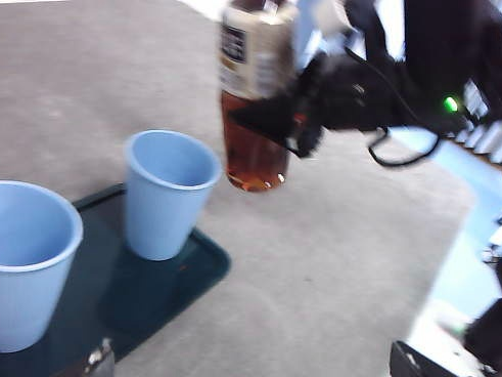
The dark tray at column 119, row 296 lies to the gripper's left.
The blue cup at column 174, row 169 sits 15.0in from the gripper's fingertips.
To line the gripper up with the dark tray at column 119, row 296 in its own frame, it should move 5.0in left and 4.9in down.
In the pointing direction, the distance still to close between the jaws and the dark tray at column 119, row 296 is 11.3in.
